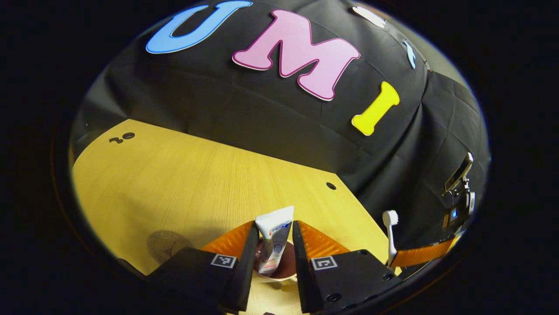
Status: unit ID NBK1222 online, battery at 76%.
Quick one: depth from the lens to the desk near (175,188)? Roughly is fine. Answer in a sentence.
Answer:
It's about 9 inches away.
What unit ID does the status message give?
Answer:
The unit ID is NBK1222.
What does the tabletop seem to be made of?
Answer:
Light wood or wood-look laminate
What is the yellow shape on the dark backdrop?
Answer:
A letter I
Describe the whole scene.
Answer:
A fisheye view shows a gripper with black and orange fingers holding a pale, shiny object over a light wood-coloured table. Behind the table hangs dark cloth with big colourful letters on it. The corners of the picture are black.
